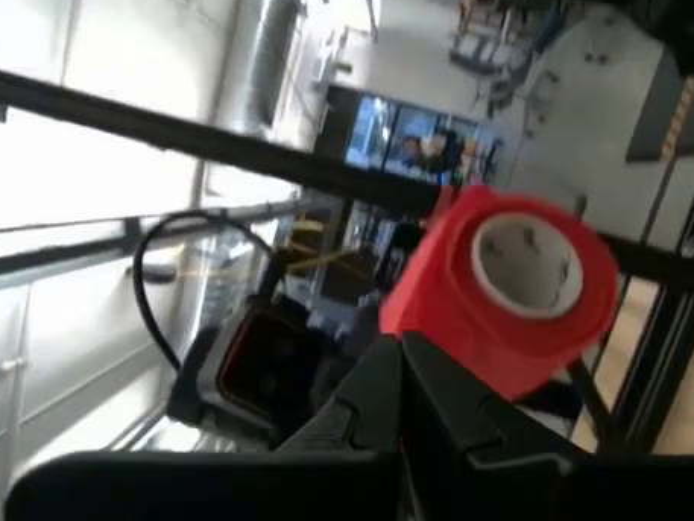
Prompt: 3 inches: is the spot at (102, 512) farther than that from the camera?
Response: No.

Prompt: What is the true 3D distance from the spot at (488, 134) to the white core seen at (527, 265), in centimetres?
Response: Approximately 475.7 centimetres.

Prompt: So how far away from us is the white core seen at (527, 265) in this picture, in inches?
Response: Approximately 5.1 inches.

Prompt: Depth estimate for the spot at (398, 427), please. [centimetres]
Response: Approximately 6.4 centimetres.

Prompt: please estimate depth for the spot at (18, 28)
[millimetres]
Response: Approximately 2191 millimetres.

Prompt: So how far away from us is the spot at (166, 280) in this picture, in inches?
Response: Approximately 157.5 inches.

